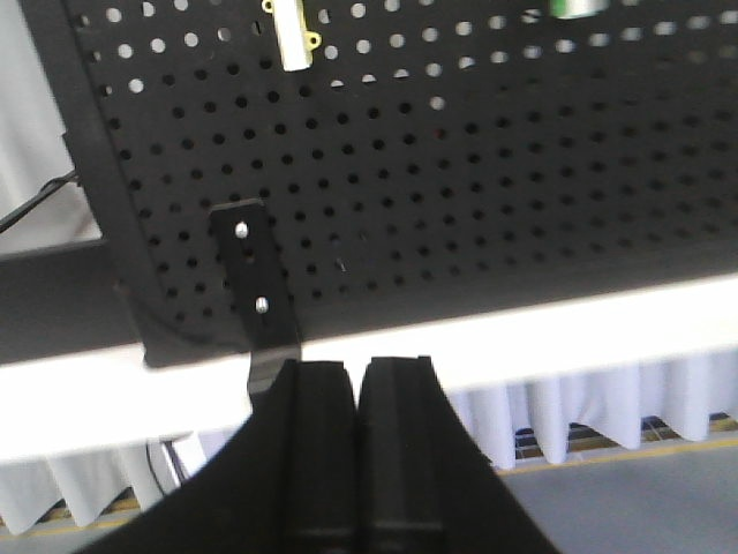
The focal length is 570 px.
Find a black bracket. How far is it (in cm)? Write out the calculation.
Pixel: (242, 230)
Endpoints: (236, 303), (288, 291)
Span in pixels = sqrt((288 - 236)**2 + (303 - 291)**2) = 53 px
Real span ~ 3.0 cm
Distance = focal length * real span / span in pixels = 570 * 3.0 / 53 = 32.3 cm
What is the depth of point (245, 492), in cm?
7.1
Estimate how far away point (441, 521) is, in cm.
6.8
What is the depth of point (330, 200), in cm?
30.4
